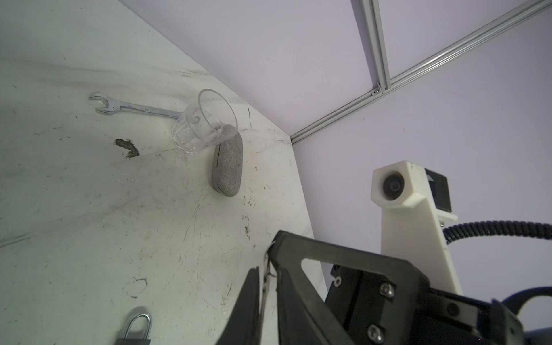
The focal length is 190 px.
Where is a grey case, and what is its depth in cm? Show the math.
Location: (228, 167)
Endpoints: (212, 163), (242, 164)
Apparent size = sqrt((242 - 212)^2 + (164 - 163)^2) = 30 px
True size ≈ 6.1 cm
Distance = focal length * true size / apparent size = 190 * 6.1 / 30 = 38.6 cm
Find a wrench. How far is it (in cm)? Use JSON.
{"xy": [131, 105], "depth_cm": 29.6}
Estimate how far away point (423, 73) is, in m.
0.640
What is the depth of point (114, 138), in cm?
26.3
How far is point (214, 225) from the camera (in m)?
0.347
